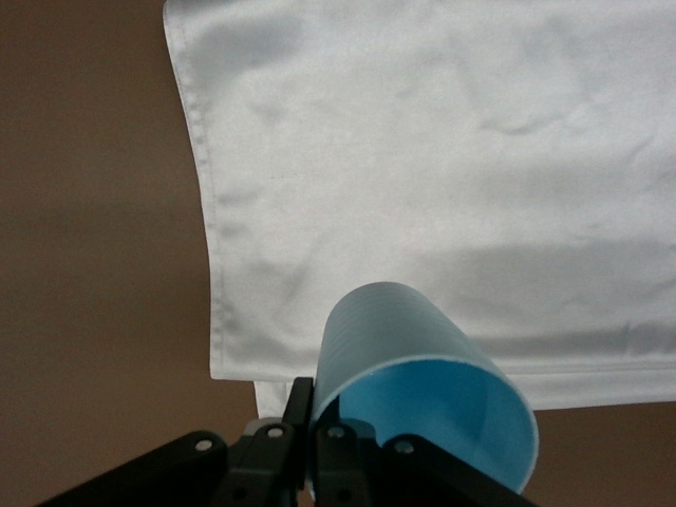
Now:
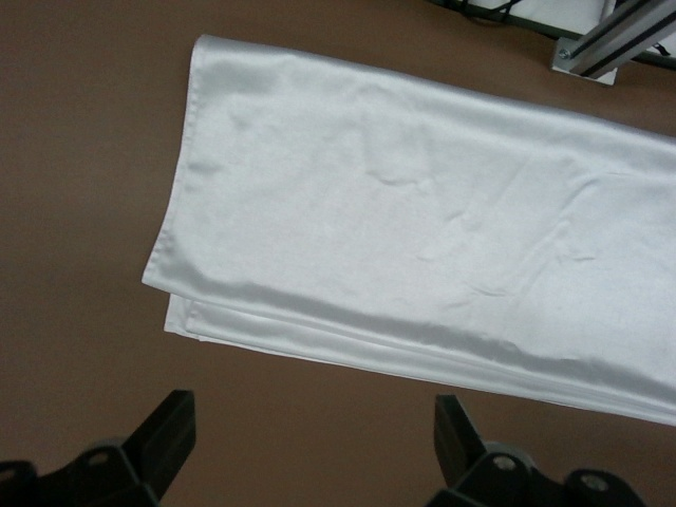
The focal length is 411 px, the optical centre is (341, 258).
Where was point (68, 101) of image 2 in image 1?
[30, 163]
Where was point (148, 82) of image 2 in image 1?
[121, 98]
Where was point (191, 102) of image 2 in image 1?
[190, 108]
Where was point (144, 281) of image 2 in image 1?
[214, 376]
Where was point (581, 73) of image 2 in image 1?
out of view
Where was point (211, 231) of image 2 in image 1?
[279, 282]
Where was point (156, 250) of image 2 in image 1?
[215, 331]
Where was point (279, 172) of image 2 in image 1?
[347, 168]
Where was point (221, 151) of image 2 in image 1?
[255, 164]
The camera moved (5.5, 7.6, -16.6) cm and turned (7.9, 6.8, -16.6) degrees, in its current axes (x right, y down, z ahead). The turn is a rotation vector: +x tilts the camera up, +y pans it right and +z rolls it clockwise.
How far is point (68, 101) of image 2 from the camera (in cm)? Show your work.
In image 1: (30, 163)
Lens distortion: small
Without the rotation = (30, 163) rotated by (-7.9, -6.8, 16.6) degrees = (-3, 118)
Disparity in x = -3 - 68 = -71 px
Pixels from centre = -3 - 341 = -344 px
Depth = (focal length * move right - pixels from centre * move ahead) / disparity = (411 * 5.5 - (-344) * (-16.6)) / (-71) = (2260.5 - 5710.4) / (-71) = -3449.9 / (-71) = 48.6 cm
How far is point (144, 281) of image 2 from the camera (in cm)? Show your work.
In image 1: (214, 376)
Lens distortion: small
Without the rotation = (214, 376) rotated by (-7.9, -6.8, 16.6) degrees = (111, 394)
Disparity in y = 394 - 281 = 113 px
Pixels from centre = 394 - 258 = 136 px
Depth = (focal length * move down - pixels from centre * move ahead) / disparity = (411 * 7.6 - 136 * (-16.6)) / 113 = (3123.6 - (-2257.6)) / 113 = 5381.2 / 113 = 47.6 cm
